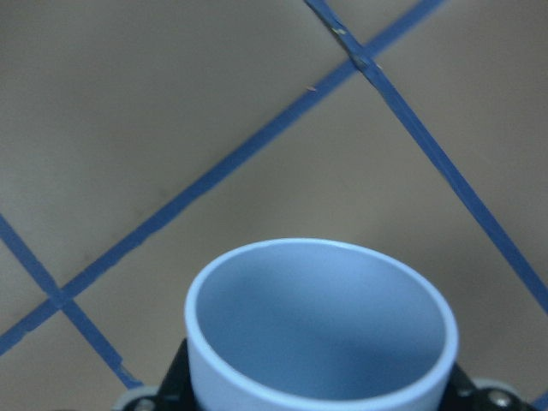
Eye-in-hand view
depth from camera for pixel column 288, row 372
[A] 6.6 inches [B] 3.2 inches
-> A
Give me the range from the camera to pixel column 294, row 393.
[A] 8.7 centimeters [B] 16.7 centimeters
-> B
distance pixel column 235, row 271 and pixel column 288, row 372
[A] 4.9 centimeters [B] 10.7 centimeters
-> A
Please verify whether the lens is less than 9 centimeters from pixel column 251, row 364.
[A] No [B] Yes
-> A
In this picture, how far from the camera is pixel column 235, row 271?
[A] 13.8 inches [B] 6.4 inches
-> B
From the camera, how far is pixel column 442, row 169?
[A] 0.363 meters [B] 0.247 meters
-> B
